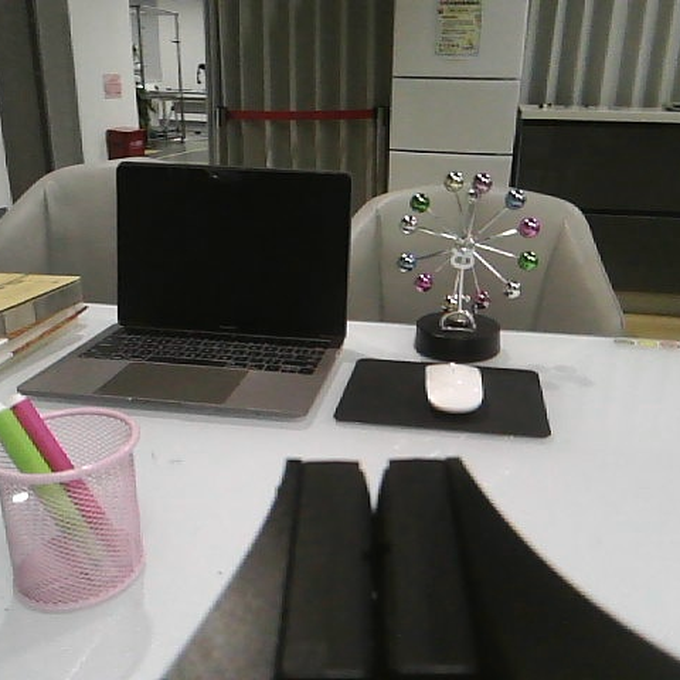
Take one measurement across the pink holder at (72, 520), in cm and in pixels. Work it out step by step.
True size ≈ 12.7 cm
Edge pixels: (51, 412), (99, 601)
Apparent size = √((99 - 51)² + (601 - 412)²) = 195 px
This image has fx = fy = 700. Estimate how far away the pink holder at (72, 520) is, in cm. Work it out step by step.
Depth = focal length · true size / apparent size = 700 · 12.7 / 195 = 45.6 cm
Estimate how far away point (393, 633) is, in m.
0.081
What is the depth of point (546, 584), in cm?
8.3
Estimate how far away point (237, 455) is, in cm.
61.6
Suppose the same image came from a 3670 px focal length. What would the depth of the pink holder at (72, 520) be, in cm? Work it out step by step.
Depth = focal length · true size / apparent size = 3670 · 12.7 / 195 = 239.0 cm
